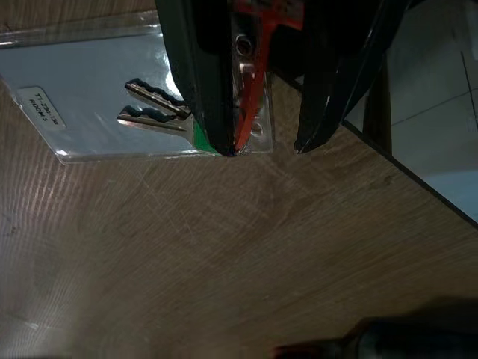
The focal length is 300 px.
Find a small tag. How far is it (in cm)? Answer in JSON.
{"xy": [39, 108], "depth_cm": 13.7}
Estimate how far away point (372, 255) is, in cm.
19.6
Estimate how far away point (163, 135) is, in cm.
14.1
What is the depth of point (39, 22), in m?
0.109
